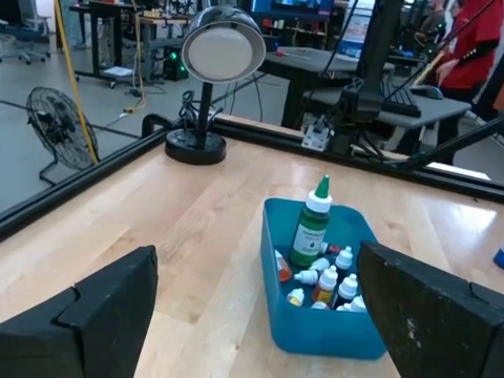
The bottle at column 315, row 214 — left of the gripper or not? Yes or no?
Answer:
no
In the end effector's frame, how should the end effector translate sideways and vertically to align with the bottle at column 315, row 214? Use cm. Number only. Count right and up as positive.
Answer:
(8.7, -9.1)
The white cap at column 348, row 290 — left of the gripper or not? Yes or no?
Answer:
no
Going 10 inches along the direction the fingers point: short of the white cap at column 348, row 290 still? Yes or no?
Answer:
no
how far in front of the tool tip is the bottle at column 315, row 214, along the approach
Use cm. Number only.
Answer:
23.6
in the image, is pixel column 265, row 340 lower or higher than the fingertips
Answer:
lower
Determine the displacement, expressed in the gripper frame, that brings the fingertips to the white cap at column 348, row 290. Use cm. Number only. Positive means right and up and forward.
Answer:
(11.2, -14.9, 18.4)
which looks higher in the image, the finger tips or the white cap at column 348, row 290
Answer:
the finger tips
